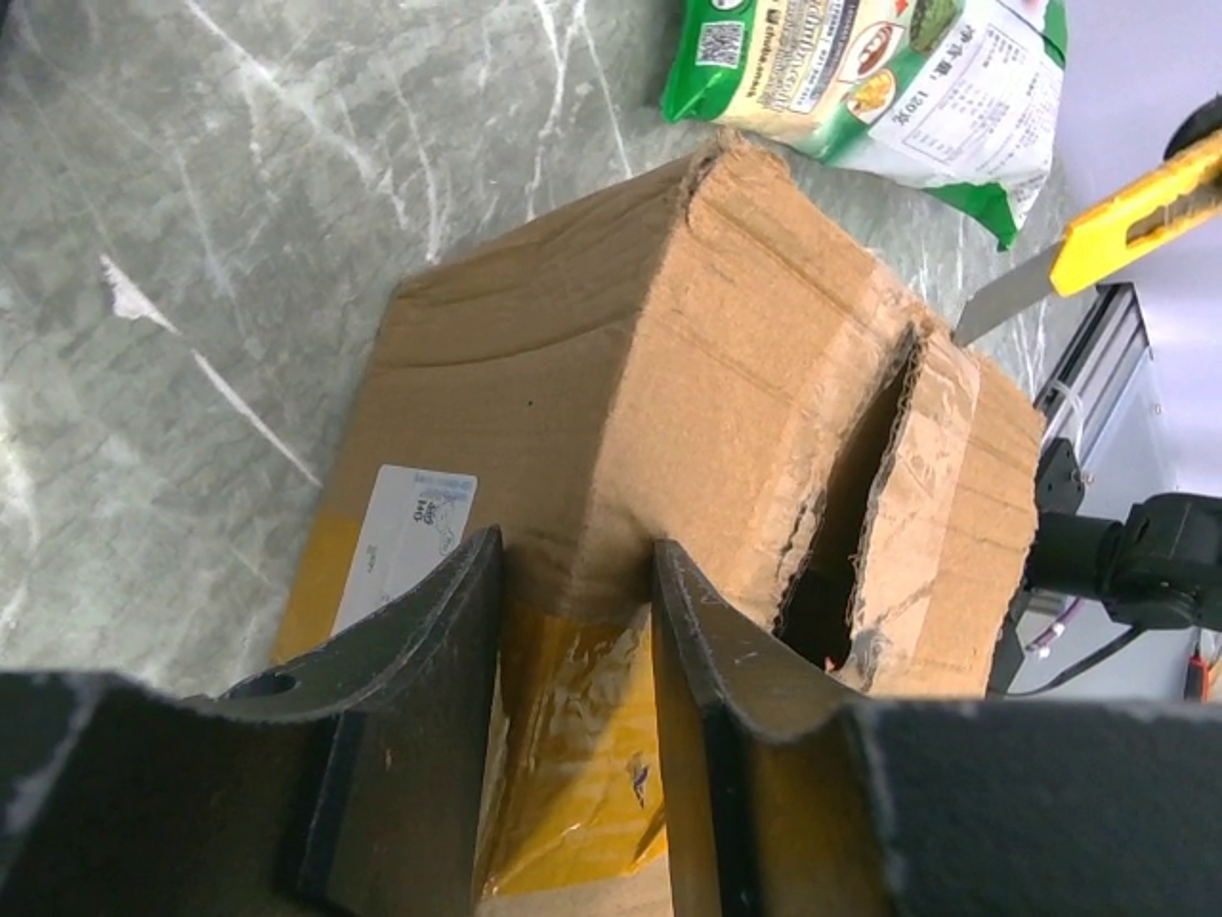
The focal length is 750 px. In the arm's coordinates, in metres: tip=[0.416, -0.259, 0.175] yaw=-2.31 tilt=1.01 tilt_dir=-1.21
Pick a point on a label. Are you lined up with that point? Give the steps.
Label: at (417, 511)
Going straight down, the gripper lands at: (578, 552)
Error right in the picture ≈ -0.013 m
Error up in the picture ≈ 0.005 m
Picture right, in the arm's axes = (cos(yaw), sin(yaw)) = (cos(-2.31), sin(-2.31)) = (-0.674, -0.739)
Picture up, in the arm's axes = (-sin(yaw), cos(yaw)) = (0.739, -0.674)
Move = error right × picture right + error up × picture up = -0.013 × (-0.674, -0.739) + 0.005 × (0.739, -0.674) = (0.012, 0.006) m
Goal = tip + move = (0.416, -0.259) + (0.012, 0.006) = (0.428, -0.253) m
Length of the move = √(0.012² + 0.006²) = 0.013 m
Lined up (within 0.02 m)? 0.013 < 0.02, so yes
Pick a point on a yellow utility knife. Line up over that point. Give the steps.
Yellow utility knife: at (1169, 201)
Going straight down, the gripper lands at: (578, 552)
Error right in the picture ≈ 0.130 m
Error up in the picture ≈ 0.082 m
Picture right, in the arm's axes = (cos(yaw), sin(yaw)) = (cos(-2.31), sin(-2.31)) = (-0.674, -0.739)
Picture up, in the arm's axes = (-sin(yaw), cos(yaw)) = (0.739, -0.674)
Move = error right × picture right + error up × picture up = 0.130 × (-0.674, -0.739) + 0.082 × (0.739, -0.674) = (-0.027, -0.151) m
Goal = tip + move = (0.416, -0.259) + (-0.027, -0.151) = (0.389, -0.410) m
Length of the move = √((-0.027)² + (-0.151)²) = 0.153 m
Lined up before the move (within 0.02 m)? 0.153 ≥ 0.02, so no
